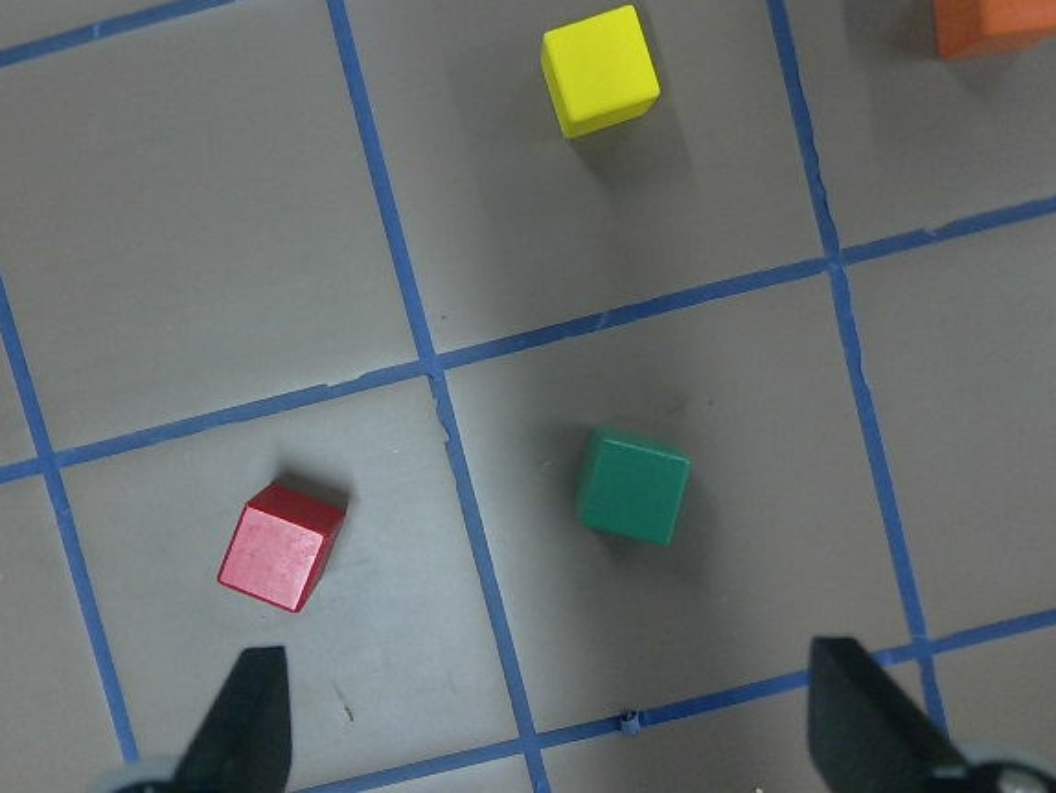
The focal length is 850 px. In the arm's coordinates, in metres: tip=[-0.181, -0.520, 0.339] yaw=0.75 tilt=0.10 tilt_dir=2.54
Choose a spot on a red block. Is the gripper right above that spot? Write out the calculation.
Red block: at (284, 536)
Where the gripper would land: (514, 441)
Gap right in the image ~ -0.125 m
Gap up in the image ~ -0.043 m
Image right, in the arm's axes = (cos(yaw), sin(yaw)) = (cos(0.75), sin(0.75)) = (0.732, 0.682)
Image up, in the arm's axes = (-sin(yaw), cos(yaw)) = (-0.682, 0.732)
Move = gap right * image right + gap up * image up = -0.125 * (0.732, 0.682) + (-0.043) * (-0.682, 0.732) = (-0.062, -0.117) m
New position = tip + move = (-0.181, -0.520) + (-0.062, -0.117) = (-0.243, -0.637) m
Length of the move = sqrt((-0.062)**2 + (-0.117)**2) = 0.132 m
Lined up (within 0.02 m)? 0.132 >= 0.02, so no
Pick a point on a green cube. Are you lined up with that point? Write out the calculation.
Green cube: at (631, 479)
Where the gripper would land: (514, 441)
Gap right in the image ~ 0.061 m
Gap up in the image ~ -0.014 m
Image right, in the arm's axes = (cos(yaw), sin(yaw)) = (cos(0.75), sin(0.75)) = (0.732, 0.682)
Image up, in the arm's axes = (-sin(yaw), cos(yaw)) = (-0.682, 0.732)
Move = gap right * image right + gap up * image up = 0.061 * (0.732, 0.682) + (-0.014) * (-0.682, 0.732) = (0.054, 0.031) m
New position = tip + move = (-0.181, -0.520) + (0.054, 0.031) = (-0.127, -0.489) m
Length of the move = sqrt(0.054**2 + 0.031**2) = 0.062 m
Lined up (within 0.02 m)? 0.062 >= 0.02, so no
